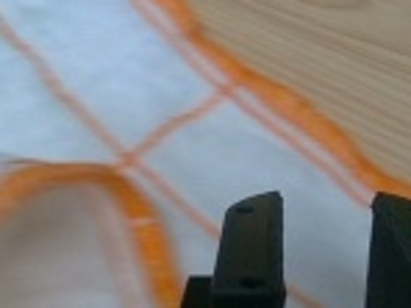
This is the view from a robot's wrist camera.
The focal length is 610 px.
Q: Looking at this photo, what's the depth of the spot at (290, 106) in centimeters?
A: Approximately 16.7 cm.
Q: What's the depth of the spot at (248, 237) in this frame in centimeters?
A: About 8.8 cm from the camera.
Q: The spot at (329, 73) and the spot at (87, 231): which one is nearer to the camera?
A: The spot at (87, 231) is closest.
